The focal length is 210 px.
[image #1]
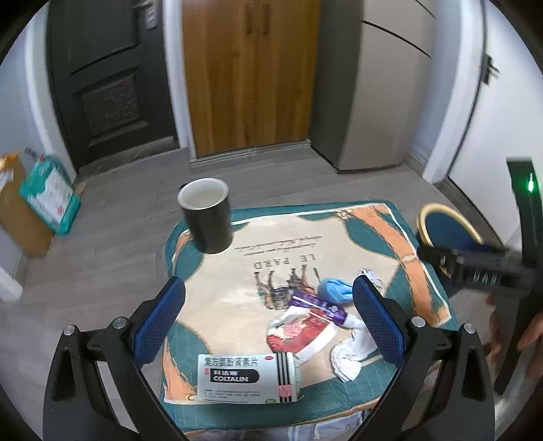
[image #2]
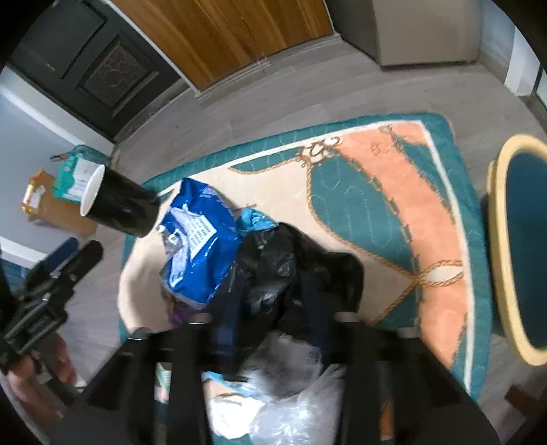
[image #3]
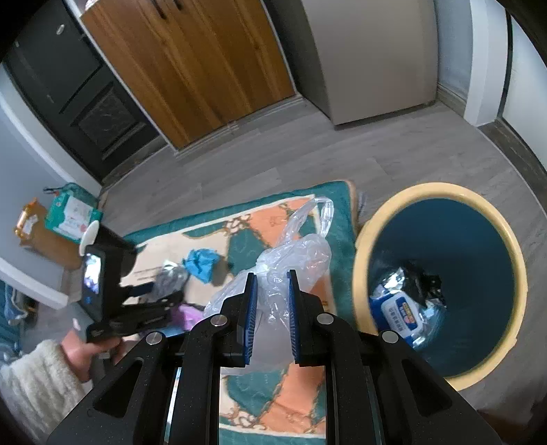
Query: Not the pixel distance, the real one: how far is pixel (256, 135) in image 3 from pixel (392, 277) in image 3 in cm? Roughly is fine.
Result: around 77 cm
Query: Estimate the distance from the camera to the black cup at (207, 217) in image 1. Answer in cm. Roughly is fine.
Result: around 31 cm
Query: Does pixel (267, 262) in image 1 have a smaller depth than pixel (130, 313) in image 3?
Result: nope
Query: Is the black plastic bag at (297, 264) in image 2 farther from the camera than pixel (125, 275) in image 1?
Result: nope
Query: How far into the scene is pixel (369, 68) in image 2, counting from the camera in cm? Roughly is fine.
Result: around 52 cm
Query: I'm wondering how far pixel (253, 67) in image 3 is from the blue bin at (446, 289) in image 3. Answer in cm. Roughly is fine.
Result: around 92 cm
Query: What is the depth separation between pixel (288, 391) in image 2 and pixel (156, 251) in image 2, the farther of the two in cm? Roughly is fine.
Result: around 18 cm
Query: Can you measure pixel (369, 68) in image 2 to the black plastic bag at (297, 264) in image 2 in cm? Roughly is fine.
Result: around 76 cm
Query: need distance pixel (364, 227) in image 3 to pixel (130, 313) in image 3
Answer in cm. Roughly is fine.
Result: around 30 cm
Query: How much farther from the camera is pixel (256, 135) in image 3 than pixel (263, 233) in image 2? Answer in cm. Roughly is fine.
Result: 73 cm
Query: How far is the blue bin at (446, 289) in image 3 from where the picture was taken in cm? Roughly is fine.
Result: around 30 cm
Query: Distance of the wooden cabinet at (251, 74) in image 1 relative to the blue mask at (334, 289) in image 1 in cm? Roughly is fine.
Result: around 85 cm
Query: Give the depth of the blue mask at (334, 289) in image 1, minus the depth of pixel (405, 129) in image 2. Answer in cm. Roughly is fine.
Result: 10 cm
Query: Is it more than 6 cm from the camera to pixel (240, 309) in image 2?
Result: yep
